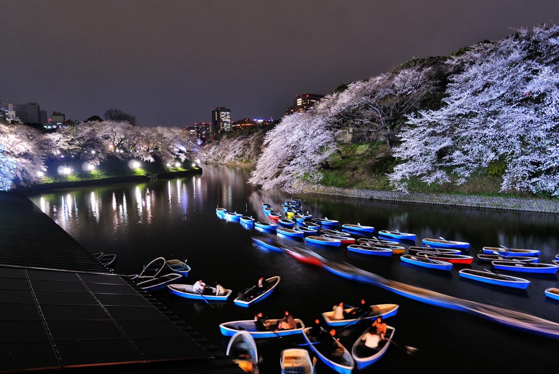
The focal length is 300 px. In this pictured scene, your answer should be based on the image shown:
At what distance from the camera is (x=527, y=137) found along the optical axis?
22500mm

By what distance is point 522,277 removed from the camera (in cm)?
1375

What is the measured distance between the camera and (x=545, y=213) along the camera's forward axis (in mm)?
23031

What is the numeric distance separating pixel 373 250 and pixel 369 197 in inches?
657

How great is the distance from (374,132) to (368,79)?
750 cm

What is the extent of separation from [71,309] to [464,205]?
29.5m

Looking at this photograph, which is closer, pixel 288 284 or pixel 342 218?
pixel 288 284

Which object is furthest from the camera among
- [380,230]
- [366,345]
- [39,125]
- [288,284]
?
[39,125]

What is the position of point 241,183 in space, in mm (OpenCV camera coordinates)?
(-5981, -516, 47375)

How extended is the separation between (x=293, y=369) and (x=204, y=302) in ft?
18.0

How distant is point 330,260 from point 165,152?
53.4 m

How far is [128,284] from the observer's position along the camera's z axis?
360 inches

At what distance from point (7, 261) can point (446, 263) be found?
1664 cm

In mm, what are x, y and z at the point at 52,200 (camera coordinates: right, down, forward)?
(-25038, 1443, 33094)

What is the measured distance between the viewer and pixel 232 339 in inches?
317

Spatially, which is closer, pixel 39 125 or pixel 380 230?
pixel 380 230

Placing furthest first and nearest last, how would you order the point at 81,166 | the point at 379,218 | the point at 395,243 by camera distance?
the point at 81,166, the point at 379,218, the point at 395,243

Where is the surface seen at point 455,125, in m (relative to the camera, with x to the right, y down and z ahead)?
(16.13, -5.67, 27.62)

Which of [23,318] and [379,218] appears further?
[379,218]

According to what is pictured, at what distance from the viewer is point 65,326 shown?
5062 mm

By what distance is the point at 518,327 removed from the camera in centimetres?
995

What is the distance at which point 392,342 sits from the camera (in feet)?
30.2

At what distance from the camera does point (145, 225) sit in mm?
23594
